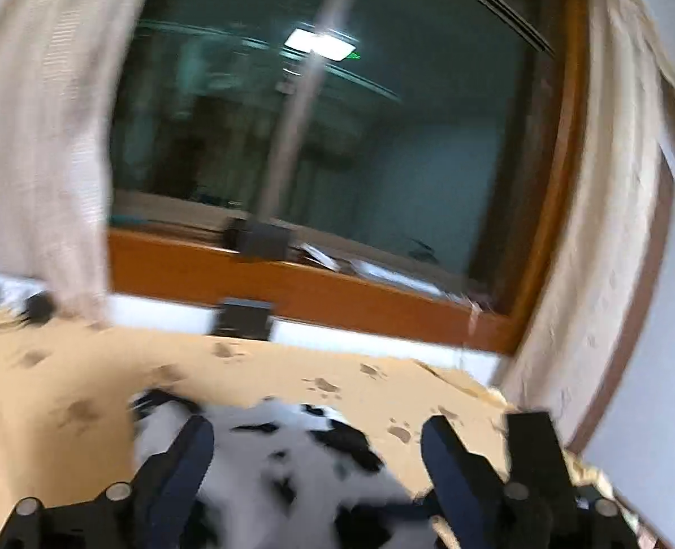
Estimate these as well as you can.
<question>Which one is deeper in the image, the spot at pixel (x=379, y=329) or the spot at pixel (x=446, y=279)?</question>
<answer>the spot at pixel (x=446, y=279)</answer>
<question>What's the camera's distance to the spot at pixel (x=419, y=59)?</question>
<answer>85.1 cm</answer>
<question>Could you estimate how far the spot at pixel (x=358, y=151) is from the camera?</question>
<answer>85.8 cm</answer>
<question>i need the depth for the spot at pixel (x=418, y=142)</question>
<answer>91.6 cm</answer>
